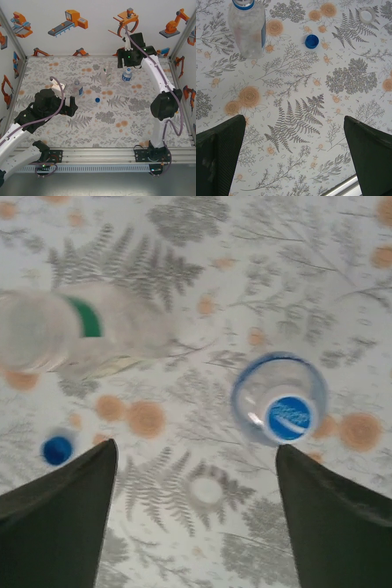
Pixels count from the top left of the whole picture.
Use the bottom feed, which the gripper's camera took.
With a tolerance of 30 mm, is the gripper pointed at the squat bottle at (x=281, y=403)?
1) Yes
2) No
2
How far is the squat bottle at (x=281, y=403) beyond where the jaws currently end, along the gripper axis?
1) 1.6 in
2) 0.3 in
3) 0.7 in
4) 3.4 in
1
